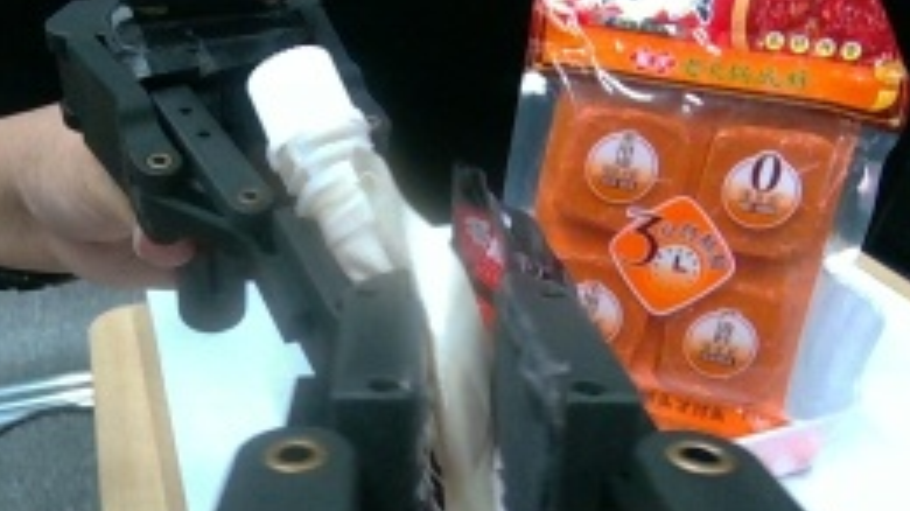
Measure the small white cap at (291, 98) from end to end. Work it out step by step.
Actual size: about 1.6 cm
Opposite edges: (256, 112), (338, 80)
Size in pixels = sqrt((338 - 256)^2 + (112 - 80)^2) = 88 px
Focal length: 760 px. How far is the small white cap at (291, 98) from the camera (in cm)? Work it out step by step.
Distance from the camera = focal length * actual size / size in pixels = 760 * 1.6 / 88 = 13.8 cm
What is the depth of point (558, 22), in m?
0.39
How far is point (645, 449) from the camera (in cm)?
7.3
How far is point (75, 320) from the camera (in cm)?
154.0
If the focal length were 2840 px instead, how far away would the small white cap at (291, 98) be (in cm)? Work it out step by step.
Distance from the camera = focal length * actual size / size in pixels = 2840 * 1.6 / 88 = 51.6 cm
